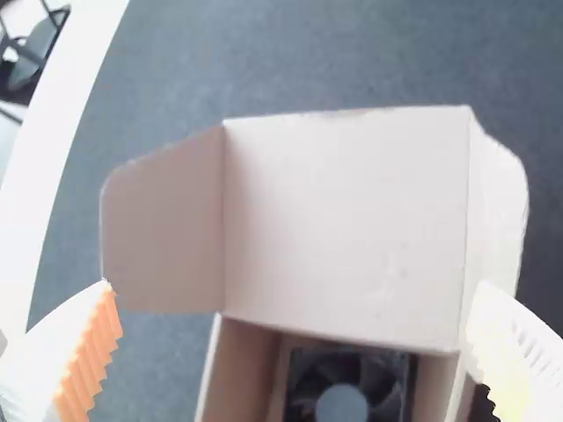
Please determine how far apart pixel (530,82) and the cooling fan at (346,401) are.
30.3 centimeters

Estimate how far from the lens pixel (458,181) is.
23.9 centimeters

distance camera the cooling fan at (346,401)
32.9 centimeters

Say the depth of pixel (545,160).
33.2 centimeters

For this image, determine the depth of pixel (530,82).
35.4 centimeters

